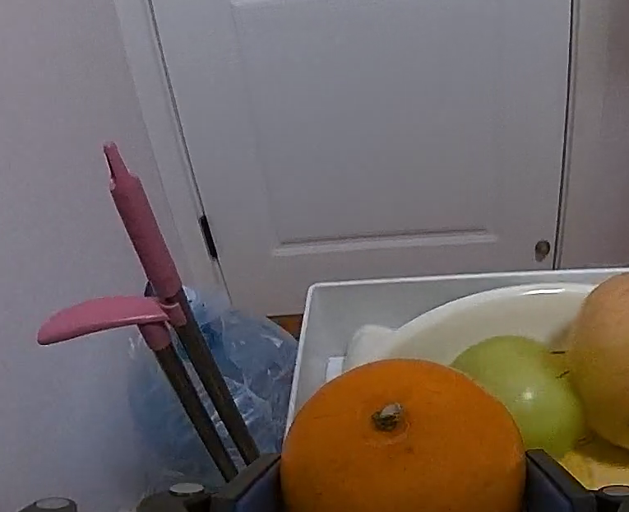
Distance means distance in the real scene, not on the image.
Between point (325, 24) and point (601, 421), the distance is thirty-nine inches.
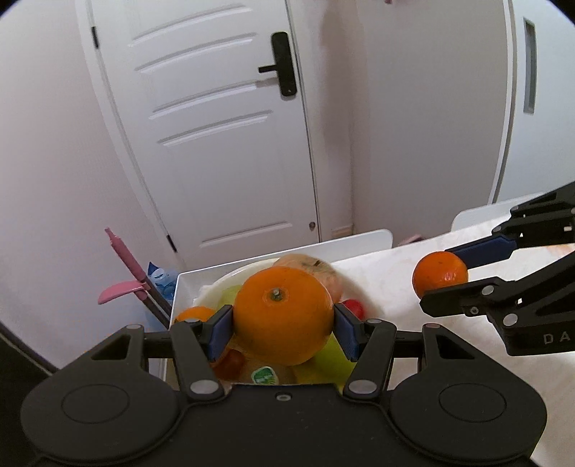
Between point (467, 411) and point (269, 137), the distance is forty-five inches.
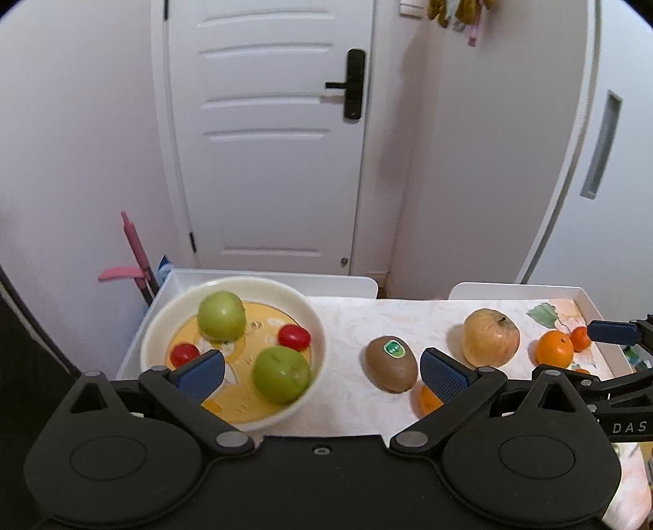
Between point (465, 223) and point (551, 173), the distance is thirteen inches.
